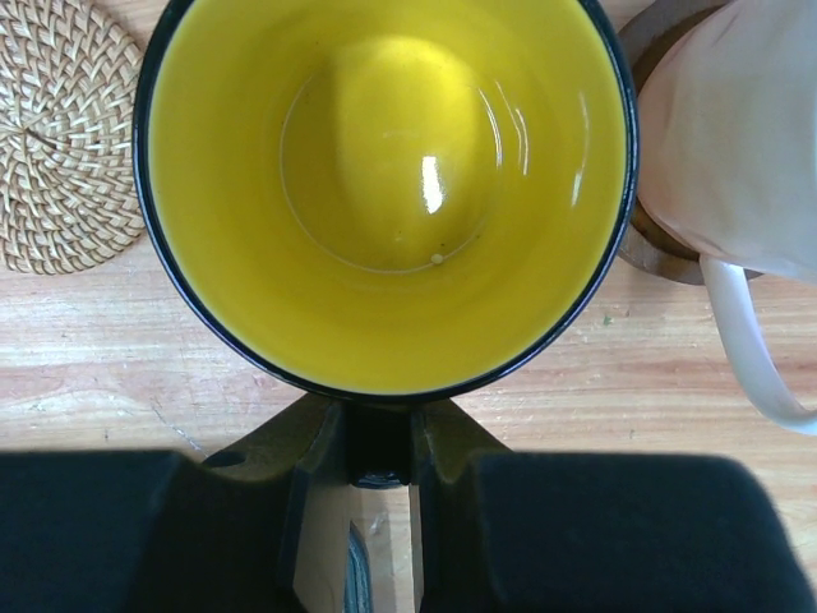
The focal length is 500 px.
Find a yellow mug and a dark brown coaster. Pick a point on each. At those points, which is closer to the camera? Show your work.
Yellow mug: at (387, 185), depth ≈ 13.9 cm
Dark brown coaster: at (659, 26), depth ≈ 17.1 cm
Comparison: 13.9 < 17.1
Closer to the camera: yellow mug
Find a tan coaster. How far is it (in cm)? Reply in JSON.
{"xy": [69, 63], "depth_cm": 16.7}
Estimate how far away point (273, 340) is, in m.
0.10
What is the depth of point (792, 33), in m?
0.10
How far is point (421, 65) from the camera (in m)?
0.13
